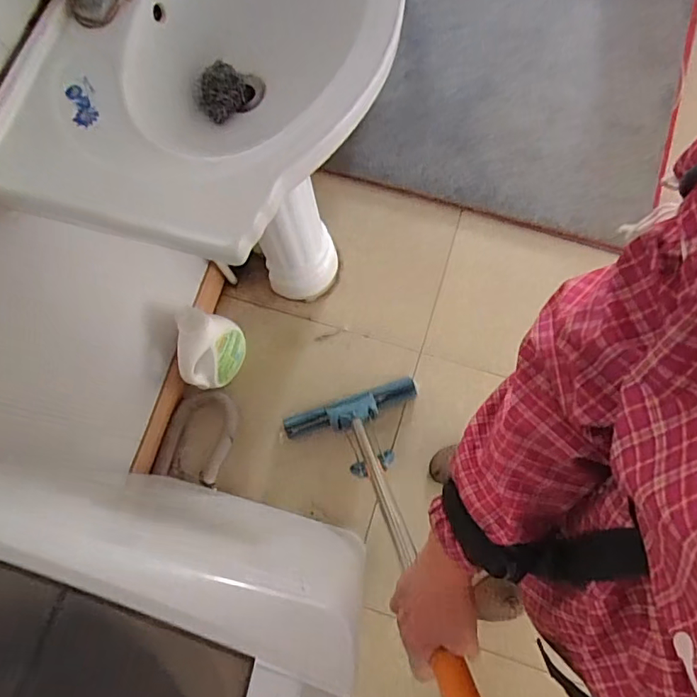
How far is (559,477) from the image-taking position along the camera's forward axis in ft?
1.182

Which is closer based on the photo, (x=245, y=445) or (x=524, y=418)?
(x=524, y=418)

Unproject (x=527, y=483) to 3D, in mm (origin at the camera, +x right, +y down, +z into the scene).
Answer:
(129, 97, 369)

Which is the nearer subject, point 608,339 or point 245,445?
point 608,339

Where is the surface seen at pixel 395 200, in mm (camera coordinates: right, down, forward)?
(134, -424, 1468)

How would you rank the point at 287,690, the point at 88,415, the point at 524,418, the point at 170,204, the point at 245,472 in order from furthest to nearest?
1. the point at 245,472
2. the point at 88,415
3. the point at 170,204
4. the point at 287,690
5. the point at 524,418

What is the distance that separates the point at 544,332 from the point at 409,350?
0.998 meters

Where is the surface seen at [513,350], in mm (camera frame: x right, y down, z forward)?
(435, 7, 1359)

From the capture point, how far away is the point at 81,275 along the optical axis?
109.9 cm

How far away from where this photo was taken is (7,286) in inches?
40.58

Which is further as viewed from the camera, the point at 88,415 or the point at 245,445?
the point at 245,445

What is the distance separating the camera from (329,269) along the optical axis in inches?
52.92

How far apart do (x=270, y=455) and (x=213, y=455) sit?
0.457 ft

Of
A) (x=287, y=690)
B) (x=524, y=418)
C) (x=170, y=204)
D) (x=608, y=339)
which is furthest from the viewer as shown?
(x=170, y=204)

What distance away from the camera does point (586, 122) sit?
1.517 metres

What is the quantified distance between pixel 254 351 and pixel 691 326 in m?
1.208

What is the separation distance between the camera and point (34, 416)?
3.458ft

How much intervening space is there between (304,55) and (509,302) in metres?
0.810

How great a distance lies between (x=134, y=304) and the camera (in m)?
1.183

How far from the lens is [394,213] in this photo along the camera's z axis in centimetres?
144.9

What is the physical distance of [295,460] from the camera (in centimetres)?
128.7

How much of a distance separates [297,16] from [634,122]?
3.620 ft

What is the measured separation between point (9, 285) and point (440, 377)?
0.990 meters
